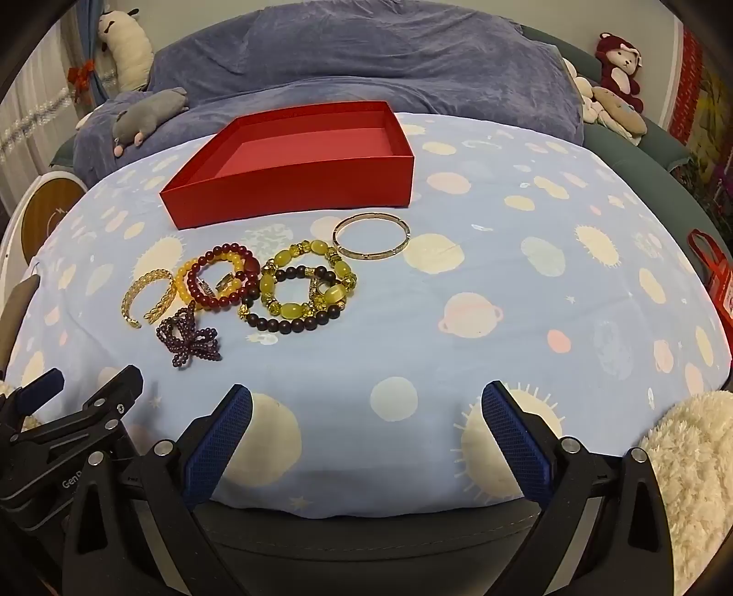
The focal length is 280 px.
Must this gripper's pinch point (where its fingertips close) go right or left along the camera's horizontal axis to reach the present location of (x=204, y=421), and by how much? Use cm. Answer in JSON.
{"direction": "left", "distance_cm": 5.7}

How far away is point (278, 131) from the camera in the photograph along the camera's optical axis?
37.1cm

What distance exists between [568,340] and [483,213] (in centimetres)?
14.1

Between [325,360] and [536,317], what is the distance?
142mm

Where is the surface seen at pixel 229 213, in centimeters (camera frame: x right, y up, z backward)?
(-13.1, 9.0, -23.6)

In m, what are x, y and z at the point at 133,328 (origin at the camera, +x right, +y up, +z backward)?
(-0.190, -0.016, -0.172)

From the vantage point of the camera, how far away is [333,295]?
0.173 meters

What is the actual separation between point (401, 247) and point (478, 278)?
0.063m

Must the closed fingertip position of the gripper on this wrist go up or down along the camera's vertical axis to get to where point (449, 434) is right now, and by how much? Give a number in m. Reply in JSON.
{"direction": "down", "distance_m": 0.027}

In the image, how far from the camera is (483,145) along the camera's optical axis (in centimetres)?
35.7

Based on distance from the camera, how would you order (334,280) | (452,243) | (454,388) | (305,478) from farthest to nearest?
1. (452,243)
2. (334,280)
3. (454,388)
4. (305,478)

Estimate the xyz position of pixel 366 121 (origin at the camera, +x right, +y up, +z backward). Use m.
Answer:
(-0.003, 0.290, -0.371)

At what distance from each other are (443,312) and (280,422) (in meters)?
0.117

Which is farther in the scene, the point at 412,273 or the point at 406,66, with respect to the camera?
the point at 406,66

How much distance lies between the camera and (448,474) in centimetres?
11.8

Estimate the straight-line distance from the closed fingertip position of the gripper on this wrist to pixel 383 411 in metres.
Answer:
0.021

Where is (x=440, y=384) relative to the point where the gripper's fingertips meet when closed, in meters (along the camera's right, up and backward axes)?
(0.038, -0.005, -0.018)

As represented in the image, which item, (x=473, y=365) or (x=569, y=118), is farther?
(x=569, y=118)

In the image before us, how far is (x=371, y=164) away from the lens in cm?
20.9

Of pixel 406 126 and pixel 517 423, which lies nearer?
pixel 517 423

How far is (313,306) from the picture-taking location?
17.2cm

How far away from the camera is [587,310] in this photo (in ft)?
0.568

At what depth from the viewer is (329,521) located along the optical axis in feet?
0.354

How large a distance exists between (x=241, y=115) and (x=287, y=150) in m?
0.700

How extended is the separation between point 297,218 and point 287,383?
0.496 feet

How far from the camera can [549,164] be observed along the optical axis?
33.9 cm

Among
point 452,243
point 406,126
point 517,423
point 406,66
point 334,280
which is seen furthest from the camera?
point 406,66
